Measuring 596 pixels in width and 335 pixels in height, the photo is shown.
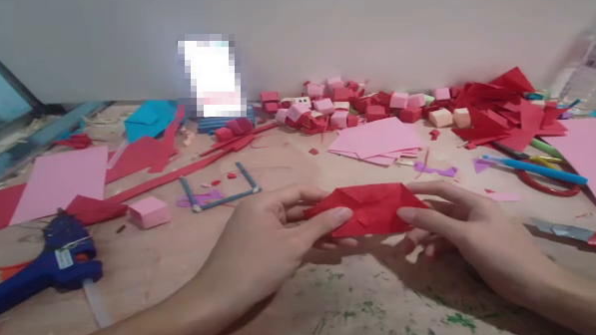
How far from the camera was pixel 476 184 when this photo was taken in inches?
14.28

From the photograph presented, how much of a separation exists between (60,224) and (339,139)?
34.6 centimetres

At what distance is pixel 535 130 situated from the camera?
43.6 cm

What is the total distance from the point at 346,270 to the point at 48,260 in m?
0.260

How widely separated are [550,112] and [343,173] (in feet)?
1.293

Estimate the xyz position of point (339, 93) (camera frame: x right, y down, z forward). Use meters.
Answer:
(0.073, -0.171, 0.537)

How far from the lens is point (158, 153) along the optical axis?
490mm

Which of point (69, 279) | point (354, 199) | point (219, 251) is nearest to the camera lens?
point (219, 251)

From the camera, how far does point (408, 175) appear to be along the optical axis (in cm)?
39.2

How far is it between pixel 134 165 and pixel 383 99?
1.312 feet

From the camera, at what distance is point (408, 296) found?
25.7cm

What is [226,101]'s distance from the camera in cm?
57.7

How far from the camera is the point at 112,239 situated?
35.4cm

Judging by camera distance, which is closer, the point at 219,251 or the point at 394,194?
the point at 219,251

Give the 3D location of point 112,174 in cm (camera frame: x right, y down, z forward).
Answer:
(-23.9, 1.1, 45.6)

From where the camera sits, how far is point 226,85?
568mm

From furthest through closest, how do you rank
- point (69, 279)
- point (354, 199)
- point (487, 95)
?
point (487, 95) > point (69, 279) > point (354, 199)

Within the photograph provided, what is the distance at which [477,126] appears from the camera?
0.458 metres

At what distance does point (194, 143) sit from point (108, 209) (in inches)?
6.93

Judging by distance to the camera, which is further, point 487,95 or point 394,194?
point 487,95

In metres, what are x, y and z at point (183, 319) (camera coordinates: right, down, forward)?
(-0.065, 0.119, 0.200)

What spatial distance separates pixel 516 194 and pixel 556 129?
0.221 meters

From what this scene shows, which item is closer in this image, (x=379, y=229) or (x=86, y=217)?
(x=379, y=229)
